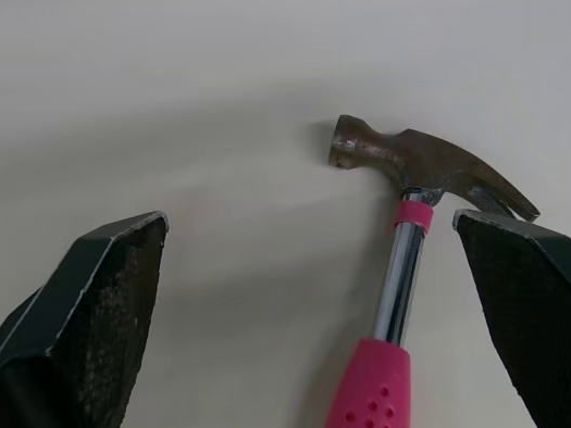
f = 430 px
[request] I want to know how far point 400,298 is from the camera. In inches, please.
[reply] 5.1
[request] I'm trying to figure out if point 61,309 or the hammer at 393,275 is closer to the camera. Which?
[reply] point 61,309
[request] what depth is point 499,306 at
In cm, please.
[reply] 8.4
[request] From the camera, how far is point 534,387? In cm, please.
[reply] 7.3
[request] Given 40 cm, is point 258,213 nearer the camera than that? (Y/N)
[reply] Y.
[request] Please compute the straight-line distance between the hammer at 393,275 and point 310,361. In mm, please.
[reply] 36
